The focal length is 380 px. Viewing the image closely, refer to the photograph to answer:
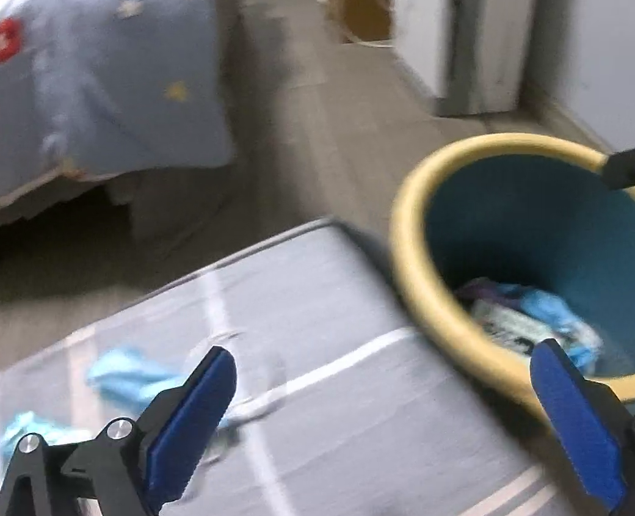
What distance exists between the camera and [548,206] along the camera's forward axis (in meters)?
0.329

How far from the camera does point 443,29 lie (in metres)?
0.669

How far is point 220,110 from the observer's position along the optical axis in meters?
0.479

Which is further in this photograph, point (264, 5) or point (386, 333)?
point (264, 5)

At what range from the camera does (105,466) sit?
0.199 ft

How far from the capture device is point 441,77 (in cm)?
75.9

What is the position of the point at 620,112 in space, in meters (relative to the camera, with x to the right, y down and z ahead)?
(0.581, -0.289, 0.517)

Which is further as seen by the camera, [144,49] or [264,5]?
[264,5]

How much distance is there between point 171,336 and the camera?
0.255 meters

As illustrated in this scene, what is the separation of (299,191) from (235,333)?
485mm

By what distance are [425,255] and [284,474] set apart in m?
0.159

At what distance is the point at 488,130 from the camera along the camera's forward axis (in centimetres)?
77.8

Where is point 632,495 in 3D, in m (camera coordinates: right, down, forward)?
(0.052, 0.043, 0.038)

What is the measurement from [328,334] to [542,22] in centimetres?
90.9

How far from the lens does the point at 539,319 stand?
1.155 ft

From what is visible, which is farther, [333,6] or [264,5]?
[264,5]

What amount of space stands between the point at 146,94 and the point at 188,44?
0.084m

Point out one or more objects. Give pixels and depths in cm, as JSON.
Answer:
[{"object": "grey striped mat", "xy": [384, 482], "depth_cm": 17.5}]
